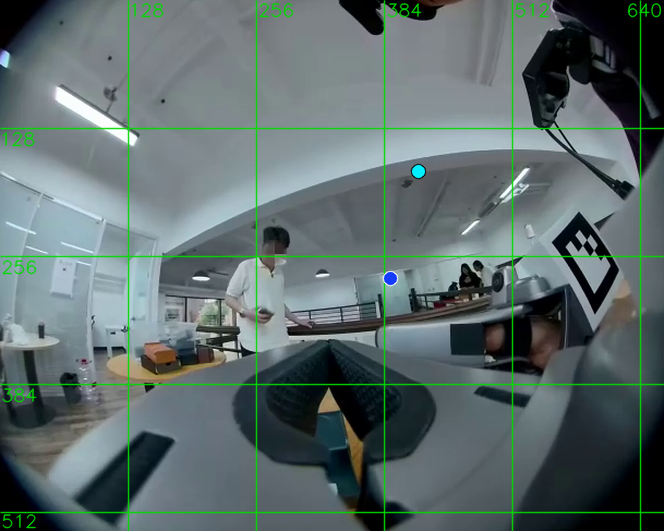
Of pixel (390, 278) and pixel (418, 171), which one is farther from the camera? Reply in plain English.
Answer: Pixel (390, 278) is the farther one.
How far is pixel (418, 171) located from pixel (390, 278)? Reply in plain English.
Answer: Looks like 5.78 m.
